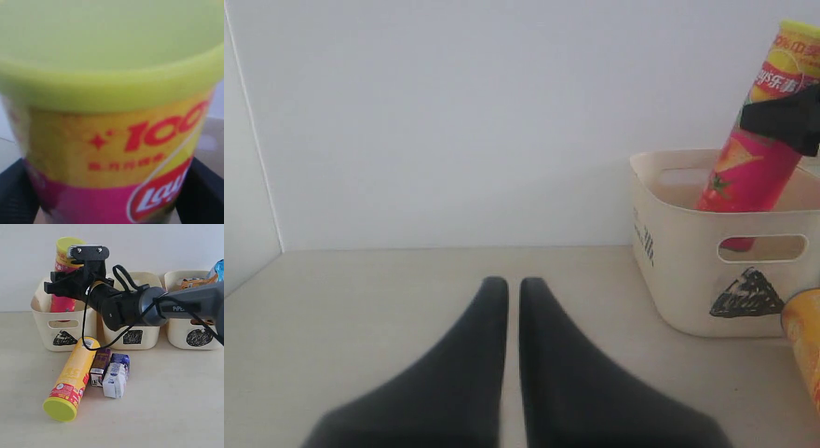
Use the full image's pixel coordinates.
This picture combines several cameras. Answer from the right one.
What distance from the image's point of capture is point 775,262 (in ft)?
1.009

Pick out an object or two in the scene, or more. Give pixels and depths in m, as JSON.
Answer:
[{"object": "triangle bin", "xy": [690, 270], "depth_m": 0.331}]

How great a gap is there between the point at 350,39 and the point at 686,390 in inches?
17.24

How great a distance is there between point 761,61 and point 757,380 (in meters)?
0.308

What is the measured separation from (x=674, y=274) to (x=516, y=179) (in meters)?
0.225

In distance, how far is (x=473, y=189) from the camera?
524 millimetres

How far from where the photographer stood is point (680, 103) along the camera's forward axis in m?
0.480

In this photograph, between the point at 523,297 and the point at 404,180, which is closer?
the point at 523,297

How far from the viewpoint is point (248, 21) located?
471mm

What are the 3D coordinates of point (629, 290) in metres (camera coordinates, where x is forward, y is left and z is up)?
(0.441, -0.105, -0.084)

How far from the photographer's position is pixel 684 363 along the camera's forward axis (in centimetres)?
33.7

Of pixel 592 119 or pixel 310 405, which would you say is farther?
pixel 592 119

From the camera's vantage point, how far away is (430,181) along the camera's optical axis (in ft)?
1.716

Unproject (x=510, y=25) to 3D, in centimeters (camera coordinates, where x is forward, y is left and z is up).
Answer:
(45.8, 1.0, 17.7)

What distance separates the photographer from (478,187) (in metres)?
0.523

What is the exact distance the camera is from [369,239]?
21.89 inches

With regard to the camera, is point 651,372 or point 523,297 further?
point 651,372

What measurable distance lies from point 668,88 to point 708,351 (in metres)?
0.262
